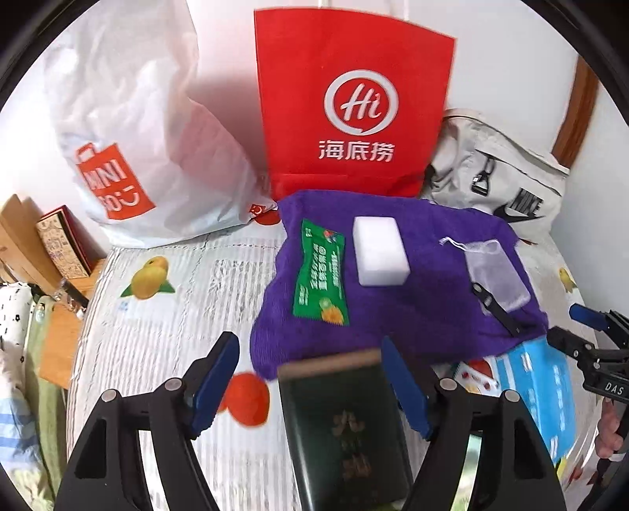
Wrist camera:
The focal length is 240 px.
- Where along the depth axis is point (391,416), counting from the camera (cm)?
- 13.6 cm.
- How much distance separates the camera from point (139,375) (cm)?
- 19.4 cm.
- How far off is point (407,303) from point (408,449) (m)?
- 0.153 m.
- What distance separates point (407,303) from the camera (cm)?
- 24.6 cm.
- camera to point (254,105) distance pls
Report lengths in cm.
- 28.7 cm.
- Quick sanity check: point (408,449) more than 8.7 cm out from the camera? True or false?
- True.
